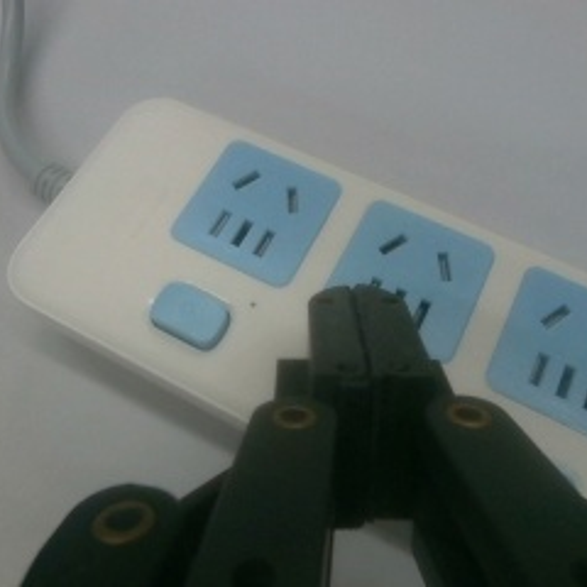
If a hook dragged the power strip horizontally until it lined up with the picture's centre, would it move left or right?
right
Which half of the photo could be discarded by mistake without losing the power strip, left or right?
right
